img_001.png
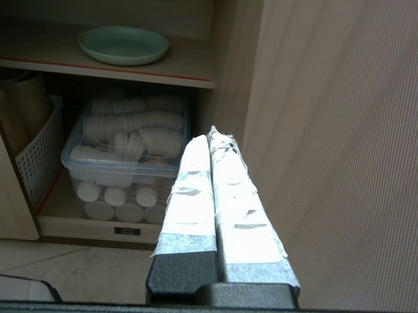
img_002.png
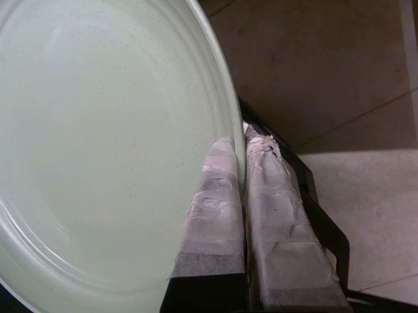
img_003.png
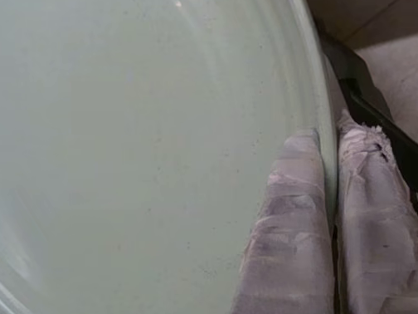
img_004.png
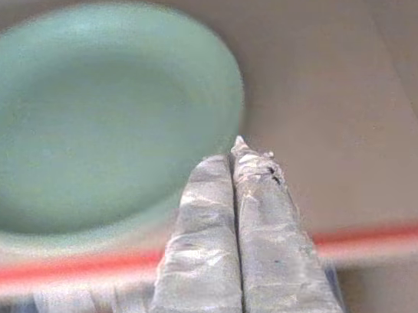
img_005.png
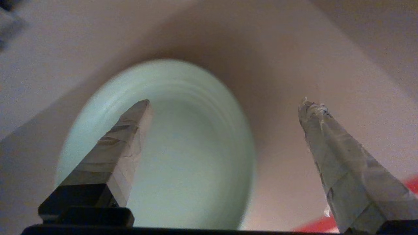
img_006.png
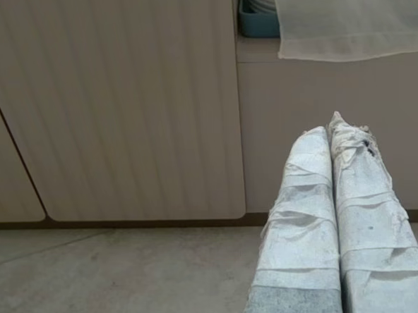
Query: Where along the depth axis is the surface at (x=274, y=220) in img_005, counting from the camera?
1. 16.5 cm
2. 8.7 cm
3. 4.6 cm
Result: 1
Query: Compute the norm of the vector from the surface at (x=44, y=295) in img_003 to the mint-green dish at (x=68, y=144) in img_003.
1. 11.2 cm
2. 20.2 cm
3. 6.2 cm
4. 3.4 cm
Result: 3
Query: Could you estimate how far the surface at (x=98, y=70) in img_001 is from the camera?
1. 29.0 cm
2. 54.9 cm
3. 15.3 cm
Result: 2
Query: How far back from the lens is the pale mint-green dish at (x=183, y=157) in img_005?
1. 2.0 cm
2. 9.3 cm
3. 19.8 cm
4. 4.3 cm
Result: 3
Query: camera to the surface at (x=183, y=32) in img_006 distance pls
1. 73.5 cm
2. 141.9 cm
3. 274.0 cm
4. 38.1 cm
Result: 1
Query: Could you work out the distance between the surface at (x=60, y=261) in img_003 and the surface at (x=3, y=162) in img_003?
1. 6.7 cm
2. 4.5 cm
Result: 2
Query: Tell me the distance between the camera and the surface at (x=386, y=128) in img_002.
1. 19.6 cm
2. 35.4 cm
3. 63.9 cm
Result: 3
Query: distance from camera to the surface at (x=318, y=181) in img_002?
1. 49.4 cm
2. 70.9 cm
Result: 2
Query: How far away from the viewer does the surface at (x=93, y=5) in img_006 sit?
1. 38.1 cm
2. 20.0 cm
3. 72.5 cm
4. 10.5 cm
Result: 3
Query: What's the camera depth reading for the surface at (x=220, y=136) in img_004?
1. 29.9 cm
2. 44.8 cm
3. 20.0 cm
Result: 1
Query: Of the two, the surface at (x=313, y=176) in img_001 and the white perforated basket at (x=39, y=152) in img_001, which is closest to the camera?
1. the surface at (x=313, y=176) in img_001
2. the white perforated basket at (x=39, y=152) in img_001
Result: 1
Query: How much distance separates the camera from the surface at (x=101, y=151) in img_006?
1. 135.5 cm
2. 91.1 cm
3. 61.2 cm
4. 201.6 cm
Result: 2
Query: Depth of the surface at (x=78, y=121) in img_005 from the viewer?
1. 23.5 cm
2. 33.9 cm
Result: 1
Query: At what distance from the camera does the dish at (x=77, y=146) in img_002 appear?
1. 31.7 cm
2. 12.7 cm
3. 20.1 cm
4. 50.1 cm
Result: 3
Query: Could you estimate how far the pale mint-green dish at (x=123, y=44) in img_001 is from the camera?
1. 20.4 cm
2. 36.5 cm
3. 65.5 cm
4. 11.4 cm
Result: 3
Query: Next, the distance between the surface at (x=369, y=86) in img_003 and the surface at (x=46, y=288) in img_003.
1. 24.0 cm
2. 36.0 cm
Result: 2
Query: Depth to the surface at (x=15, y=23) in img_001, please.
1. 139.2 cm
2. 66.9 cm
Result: 2
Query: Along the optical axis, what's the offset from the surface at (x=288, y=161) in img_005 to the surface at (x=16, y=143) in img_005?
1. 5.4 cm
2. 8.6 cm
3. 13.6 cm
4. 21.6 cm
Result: 3
